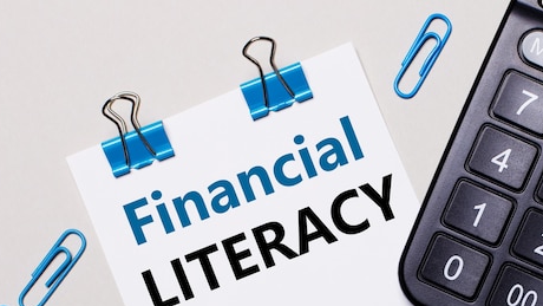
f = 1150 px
What distance is the blue binder clip @ [135, 140] from the camera at?
=> Roughly 38.9 cm from the viewpoint.
Looking at this photo, what's the depth of the white paper sheet?
=> The white paper sheet sits about 38.8 cm away.
Estimate, in the real 3D scene, the distance from the blue binder clip @ [135, 140] to the white paper sheet @ [299, 203].
=> Roughly 6.0 cm.
